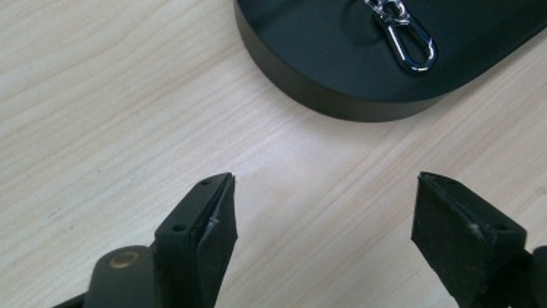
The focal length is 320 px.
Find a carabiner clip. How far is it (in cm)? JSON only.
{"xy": [394, 18], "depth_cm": 18.6}
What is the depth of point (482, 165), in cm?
18.1
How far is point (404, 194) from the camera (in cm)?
17.3
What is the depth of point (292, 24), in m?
0.182
